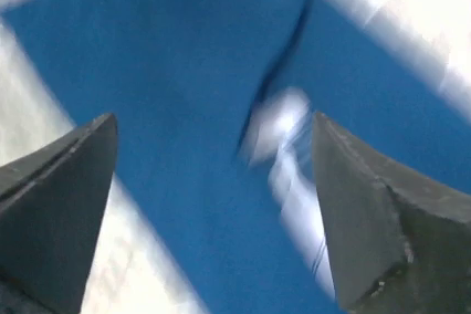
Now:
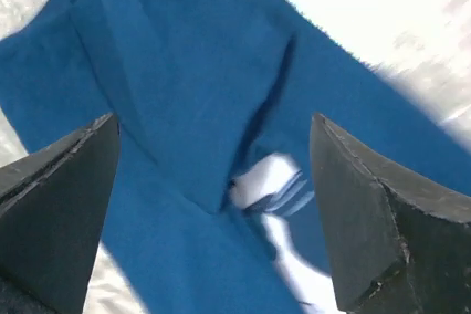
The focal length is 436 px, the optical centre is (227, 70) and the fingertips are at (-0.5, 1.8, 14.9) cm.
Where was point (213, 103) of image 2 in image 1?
[234, 51]
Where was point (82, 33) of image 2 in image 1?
out of view
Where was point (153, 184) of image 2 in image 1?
[171, 122]
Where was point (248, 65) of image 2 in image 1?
[267, 21]
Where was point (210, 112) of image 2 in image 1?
[231, 58]
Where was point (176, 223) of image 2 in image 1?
[192, 160]
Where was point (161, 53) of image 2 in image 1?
[185, 6]
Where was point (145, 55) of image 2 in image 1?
[169, 7]
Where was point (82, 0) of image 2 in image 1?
out of view
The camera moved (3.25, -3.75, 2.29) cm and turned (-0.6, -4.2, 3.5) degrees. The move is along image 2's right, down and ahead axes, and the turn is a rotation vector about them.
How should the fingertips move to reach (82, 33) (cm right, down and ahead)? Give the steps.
Same point in image 1: out of view, so can't triangulate
Depth by eye ~ 35.4 cm
Right of the camera = (x - centre x) * depth / focal length = (82 - 227) * 35.4 / 436 = -11.8 cm
Down from the camera = (y - centre y) * depth / focal length = (33 - 70) * 35.4 / 436 = -3.0 cm
Offset = (right, down, depth) - fingertips = (-11.8, -3.0, 35.4) - (-0.5, 1.8, 14.9) = (-11.3, -4.8, 20.5) cm
Would the fingertips close on that exact spot? no
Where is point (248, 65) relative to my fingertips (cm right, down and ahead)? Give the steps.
Same point in image 1: (267, 21)
Lens distortion: small
Corrected for the turn = (267, 21) rotated by (0.6, 4.2, -3.5) degrees = (296, 13)
Disparity in y = 13 - 65 = -52 px
Pixels from centre = 13 - 70 = -57 px
Depth = (focal length * move down - pixels from centre * move ahead) / disparity = (436 * (-3.75) - (-57) * 2.29) / (-52) = (-1635 - (-130.53)) / (-52) = -1504.47 / (-52) = 28.9 cm
Right of the camera = (x - centre x) * depth / focal length = (248 - 227) * 28.9 / 436 = 1.4 cm
Down from the camera = (y - centre y) * depth / focal length = (65 - 70) * 28.9 / 436 = -0.3 cm
Offset = (right, down, depth) - fingertips = (1.4, -0.3, 28.9) - (-0.5, 1.8, 14.9) = (1.9, -2.1, 14.0) cm
Would the fingertips close on that exact spot? no
